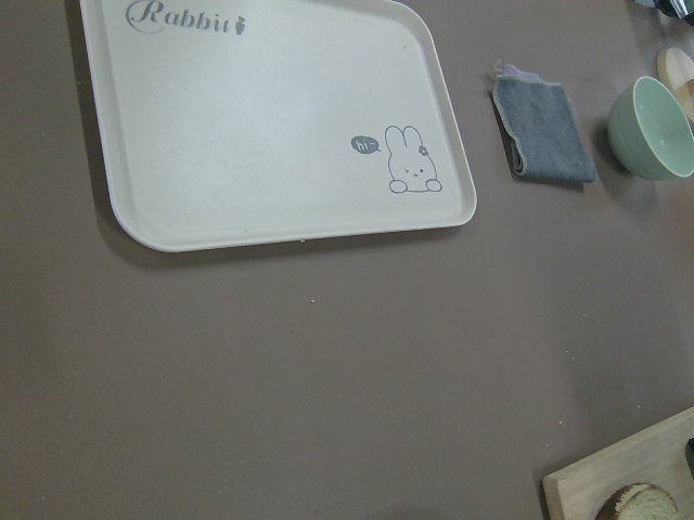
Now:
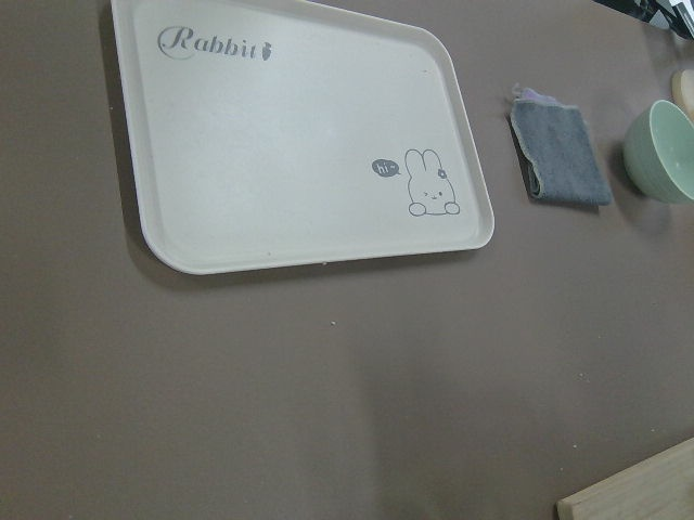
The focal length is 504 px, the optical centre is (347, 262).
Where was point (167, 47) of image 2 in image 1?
[136, 20]
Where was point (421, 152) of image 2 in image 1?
[401, 128]
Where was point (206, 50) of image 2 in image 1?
[177, 24]
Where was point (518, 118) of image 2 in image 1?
[501, 95]
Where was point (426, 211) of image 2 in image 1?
[407, 188]
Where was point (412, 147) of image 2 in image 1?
[392, 124]
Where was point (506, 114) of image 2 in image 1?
[489, 90]
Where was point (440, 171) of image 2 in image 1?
[421, 148]
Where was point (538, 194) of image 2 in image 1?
[521, 171]
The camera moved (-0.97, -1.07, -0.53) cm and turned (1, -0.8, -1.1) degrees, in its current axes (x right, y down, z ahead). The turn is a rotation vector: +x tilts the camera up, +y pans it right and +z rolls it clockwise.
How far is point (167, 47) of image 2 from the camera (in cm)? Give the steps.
Same point in image 1: (136, 20)
Lens distortion: small
Without the rotation = (136, 20) rotated by (-1, 0.8, 1.1) degrees = (150, 28)
Parallax in y = 28 - 47 = -19 px
Pixels from centre = 28 - 262 = -234 px
Depth = (focal length × move down - pixels from centre × move ahead) / parallax = (504 × (-1.07) - (-234) × (-0.53)) / (-19) = (-539.28 - 124.02) / (-19) = -663.3 / (-19) = 34.9 cm
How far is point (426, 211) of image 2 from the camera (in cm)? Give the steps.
Same point in image 1: (407, 188)
Lens distortion: small
Without the rotation = (407, 188) rotated by (-1, 0.8, 1.1) degrees = (415, 198)
Parallax in y = 198 - 211 = -13 px
Pixels from centre = 198 - 262 = -64 px
Depth = (focal length × move down - pixels from centre × move ahead) / parallax = (504 × (-1.07) - (-64) × (-0.53)) / (-13) = (-539.28 - 33.92) / (-13) = -573.2 / (-13) = 44.1 cm
